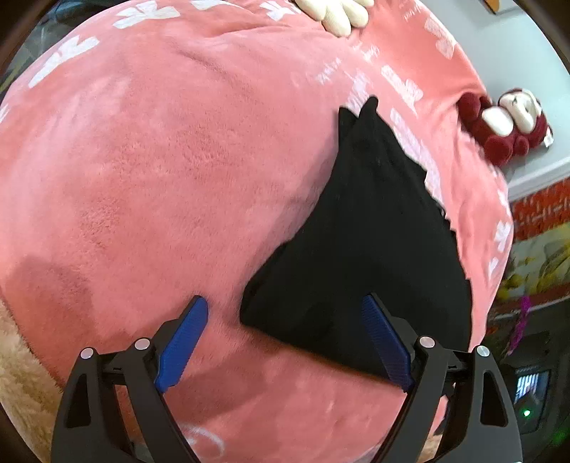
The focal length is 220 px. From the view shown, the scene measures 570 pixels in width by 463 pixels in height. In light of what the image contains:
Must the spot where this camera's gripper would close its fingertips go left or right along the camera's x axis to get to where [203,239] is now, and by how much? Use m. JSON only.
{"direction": "left", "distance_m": 0.045}

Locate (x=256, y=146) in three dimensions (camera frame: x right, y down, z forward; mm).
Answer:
(-21, -66, 148)

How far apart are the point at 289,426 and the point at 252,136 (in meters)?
0.211

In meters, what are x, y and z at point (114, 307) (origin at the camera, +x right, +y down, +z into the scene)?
(-0.087, 0.034, 0.084)

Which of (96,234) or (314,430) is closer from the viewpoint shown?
(96,234)

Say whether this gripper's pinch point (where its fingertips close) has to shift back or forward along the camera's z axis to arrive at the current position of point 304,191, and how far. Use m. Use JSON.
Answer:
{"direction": "forward", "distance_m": 0.031}

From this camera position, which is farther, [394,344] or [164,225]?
[164,225]

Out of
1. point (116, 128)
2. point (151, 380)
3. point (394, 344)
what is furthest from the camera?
point (116, 128)

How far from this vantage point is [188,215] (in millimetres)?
115

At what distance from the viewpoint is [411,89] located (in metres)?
0.671

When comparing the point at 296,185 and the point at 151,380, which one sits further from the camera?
the point at 296,185

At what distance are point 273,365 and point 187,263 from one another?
79mm

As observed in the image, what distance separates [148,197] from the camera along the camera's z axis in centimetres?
10.5

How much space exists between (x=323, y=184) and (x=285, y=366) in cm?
13.8

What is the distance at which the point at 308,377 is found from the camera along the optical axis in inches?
5.25

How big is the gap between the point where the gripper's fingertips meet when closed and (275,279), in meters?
0.014

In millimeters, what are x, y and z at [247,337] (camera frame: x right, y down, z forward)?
(-22, 56, 117)

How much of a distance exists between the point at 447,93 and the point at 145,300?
1.258m

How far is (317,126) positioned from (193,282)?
17.2cm

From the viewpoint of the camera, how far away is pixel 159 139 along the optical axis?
11.3 centimetres

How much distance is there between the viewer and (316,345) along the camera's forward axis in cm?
13.6

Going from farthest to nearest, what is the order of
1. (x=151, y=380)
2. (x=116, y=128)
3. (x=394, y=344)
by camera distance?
(x=116, y=128)
(x=394, y=344)
(x=151, y=380)

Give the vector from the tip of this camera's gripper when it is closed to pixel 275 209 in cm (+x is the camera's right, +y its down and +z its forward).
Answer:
(-0.7, -5.4, 1.3)

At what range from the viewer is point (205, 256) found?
4.52 inches

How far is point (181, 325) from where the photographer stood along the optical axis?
0.269ft

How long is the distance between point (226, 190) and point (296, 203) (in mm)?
51

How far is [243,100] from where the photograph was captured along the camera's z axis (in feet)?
0.506
